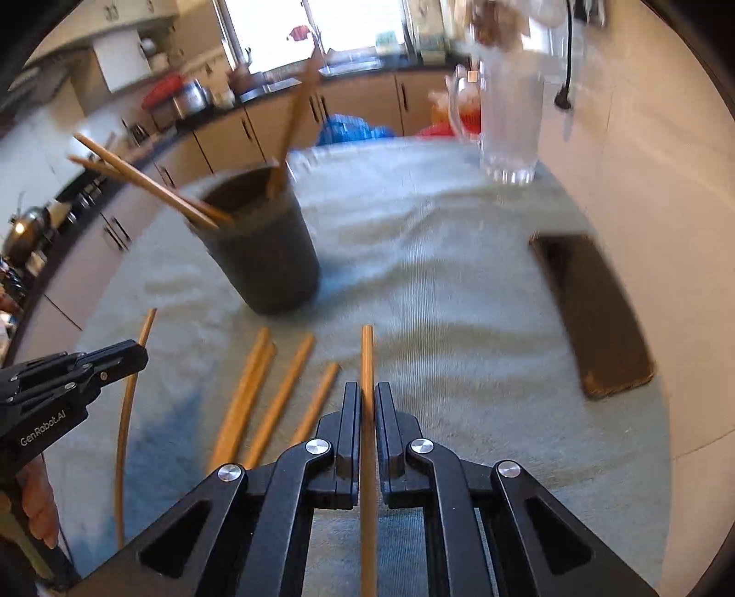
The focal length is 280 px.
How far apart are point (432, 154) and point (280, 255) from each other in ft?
1.013

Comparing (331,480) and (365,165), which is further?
(365,165)

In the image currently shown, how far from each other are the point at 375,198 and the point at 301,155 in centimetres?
22.8

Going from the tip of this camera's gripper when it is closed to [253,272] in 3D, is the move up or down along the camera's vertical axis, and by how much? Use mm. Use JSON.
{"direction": "up", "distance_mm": 68}

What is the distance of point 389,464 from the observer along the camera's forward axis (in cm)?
7.2

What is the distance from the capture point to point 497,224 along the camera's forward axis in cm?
25.0

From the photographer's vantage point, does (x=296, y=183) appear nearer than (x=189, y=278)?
No

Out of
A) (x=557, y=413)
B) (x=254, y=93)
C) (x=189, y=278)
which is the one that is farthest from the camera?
(x=254, y=93)

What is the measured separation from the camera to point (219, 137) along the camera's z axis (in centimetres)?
113.9

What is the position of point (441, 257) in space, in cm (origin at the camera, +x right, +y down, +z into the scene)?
(6.9, -5.2, 23.5)

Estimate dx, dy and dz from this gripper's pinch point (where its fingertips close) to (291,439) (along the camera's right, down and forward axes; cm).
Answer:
(-4.7, 4.3, 3.7)

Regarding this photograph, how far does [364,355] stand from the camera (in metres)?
0.139

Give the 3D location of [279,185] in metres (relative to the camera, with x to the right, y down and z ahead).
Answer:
(-0.052, -0.083, 0.158)

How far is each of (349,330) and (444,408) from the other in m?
0.088

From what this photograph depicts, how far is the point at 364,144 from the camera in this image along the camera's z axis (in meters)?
0.410

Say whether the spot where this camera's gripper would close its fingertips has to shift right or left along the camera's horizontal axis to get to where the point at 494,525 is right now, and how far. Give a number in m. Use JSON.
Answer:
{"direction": "right", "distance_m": 0.033}

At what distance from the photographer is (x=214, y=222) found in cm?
17.2

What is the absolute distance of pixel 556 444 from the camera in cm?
13.3

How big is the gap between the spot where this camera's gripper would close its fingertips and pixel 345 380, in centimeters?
5.8

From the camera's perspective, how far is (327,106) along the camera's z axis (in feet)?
3.384

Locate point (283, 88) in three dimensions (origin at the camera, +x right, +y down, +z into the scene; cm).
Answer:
(-36.6, -105.8, 94.8)

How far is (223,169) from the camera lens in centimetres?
131.0

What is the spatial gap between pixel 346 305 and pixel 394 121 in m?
1.248

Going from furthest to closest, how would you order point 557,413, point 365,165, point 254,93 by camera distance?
point 254,93 > point 365,165 > point 557,413

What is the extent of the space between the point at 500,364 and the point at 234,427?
7.41 inches

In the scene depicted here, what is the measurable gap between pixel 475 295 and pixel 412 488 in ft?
0.569

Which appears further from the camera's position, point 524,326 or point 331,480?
point 524,326
